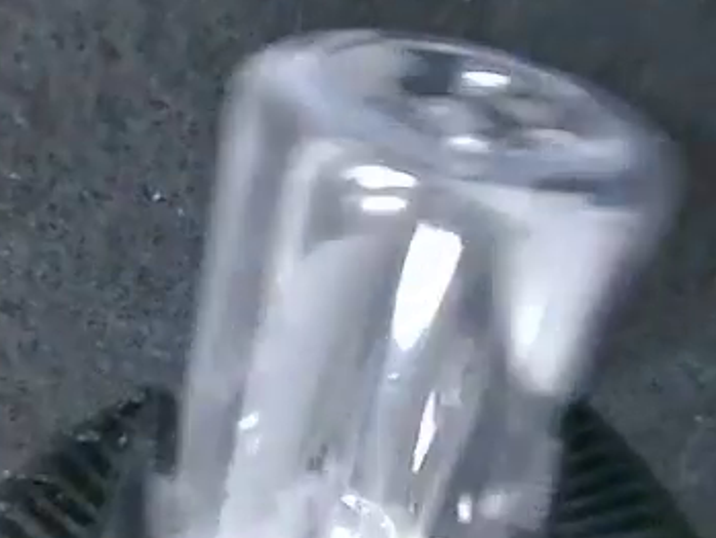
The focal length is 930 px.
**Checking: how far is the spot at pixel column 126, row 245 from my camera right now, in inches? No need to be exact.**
About 5 inches from the camera.

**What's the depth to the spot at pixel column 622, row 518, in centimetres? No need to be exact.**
Maybe 10 centimetres.

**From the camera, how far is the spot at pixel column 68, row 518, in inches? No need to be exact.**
Depth: 4 inches.

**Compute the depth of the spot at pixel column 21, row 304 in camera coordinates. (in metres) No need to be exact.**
About 0.13 metres.

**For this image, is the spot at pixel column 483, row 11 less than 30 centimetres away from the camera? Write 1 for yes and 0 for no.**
1

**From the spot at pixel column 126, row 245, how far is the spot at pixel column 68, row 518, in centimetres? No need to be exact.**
Just about 4 centimetres.

